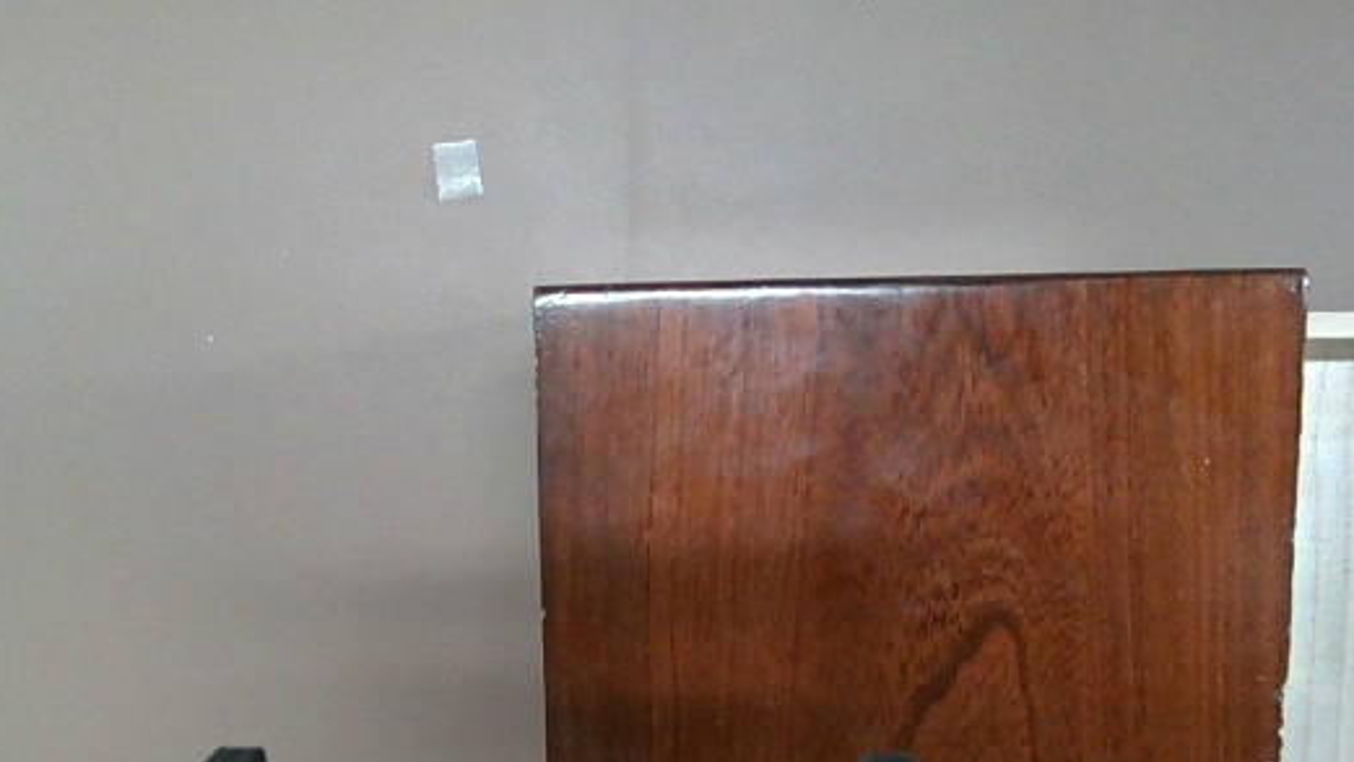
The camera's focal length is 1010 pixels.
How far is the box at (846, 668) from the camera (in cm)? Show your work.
Physical span ~ 25.2 cm
Opposite edges: (546, 676), (1284, 657)
Apparent span = sqrt((1284 - 546)**2 + (676 - 657)**2) = 738 px
Distance = focal length * physical span / apparent span = 1010 * 25.2 / 738 = 34.5 cm
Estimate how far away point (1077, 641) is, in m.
0.344
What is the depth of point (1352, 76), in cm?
51.7
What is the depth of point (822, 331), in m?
0.338
